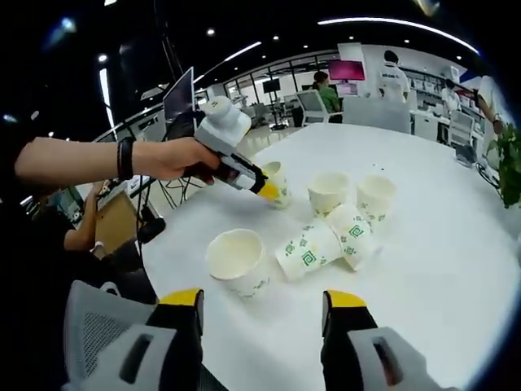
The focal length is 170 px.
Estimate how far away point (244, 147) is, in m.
3.43
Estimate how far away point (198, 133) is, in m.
0.22
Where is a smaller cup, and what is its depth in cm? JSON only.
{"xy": [375, 191], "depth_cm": 22.5}
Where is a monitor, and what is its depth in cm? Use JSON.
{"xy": [343, 73], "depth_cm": 178.0}
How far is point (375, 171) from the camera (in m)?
0.41
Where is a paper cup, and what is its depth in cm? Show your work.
Pixel: (315, 248)
Endpoints: (279, 263), (335, 234)
Size in pixels = sqrt((335 - 279)^2 + (263 - 234)^2) = 63 px
Physical size: about 7.9 cm
Distance from the camera = focal length * physical size / size in pixels = 170 * 7.9 / 63 = 21.3 cm
